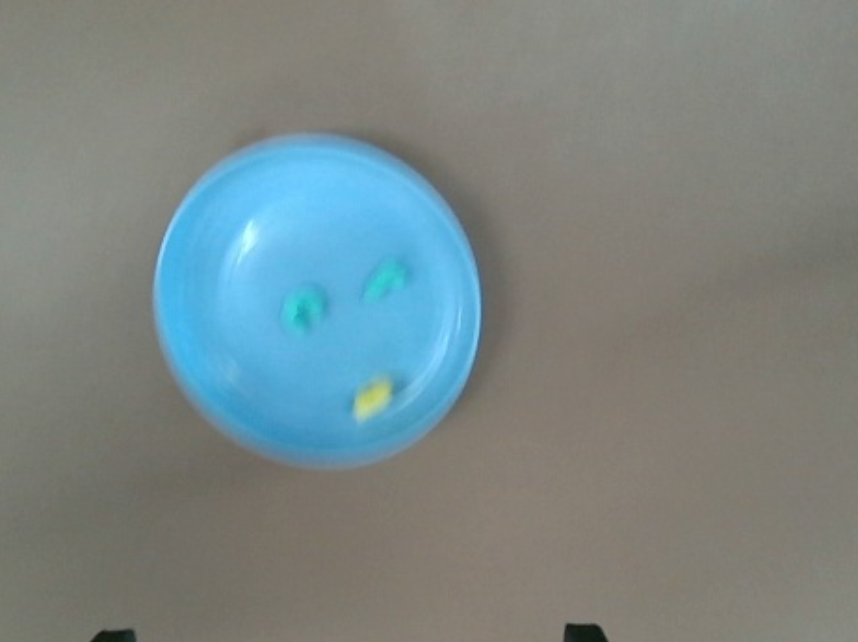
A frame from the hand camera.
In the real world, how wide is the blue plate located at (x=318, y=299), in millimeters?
It's about 197 millimeters across.
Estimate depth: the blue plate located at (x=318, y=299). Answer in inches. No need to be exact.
That's 18 inches.
